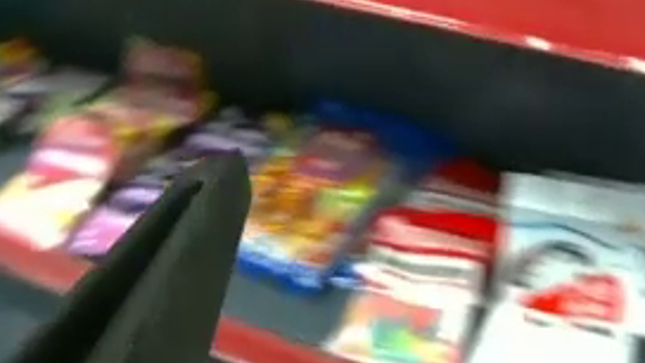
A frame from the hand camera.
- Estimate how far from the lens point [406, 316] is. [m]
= 0.694
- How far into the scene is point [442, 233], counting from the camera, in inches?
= 28.7
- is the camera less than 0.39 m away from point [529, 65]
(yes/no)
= no
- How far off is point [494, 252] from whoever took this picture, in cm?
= 70.5
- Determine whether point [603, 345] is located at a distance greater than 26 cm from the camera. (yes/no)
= yes
